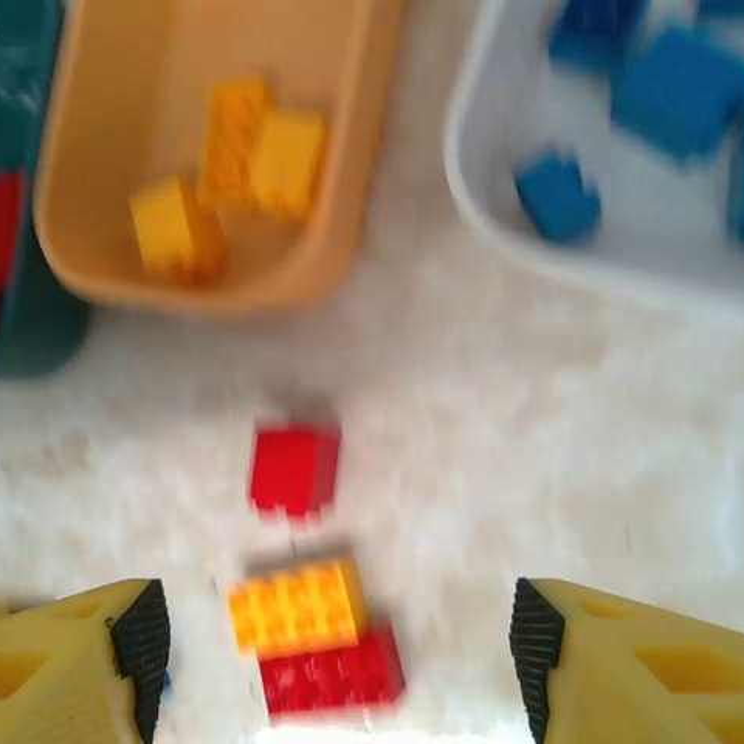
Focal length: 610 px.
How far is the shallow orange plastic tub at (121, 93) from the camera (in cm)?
30.9
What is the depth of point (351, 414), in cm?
30.1
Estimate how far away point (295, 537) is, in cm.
30.7
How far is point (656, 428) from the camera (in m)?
0.249
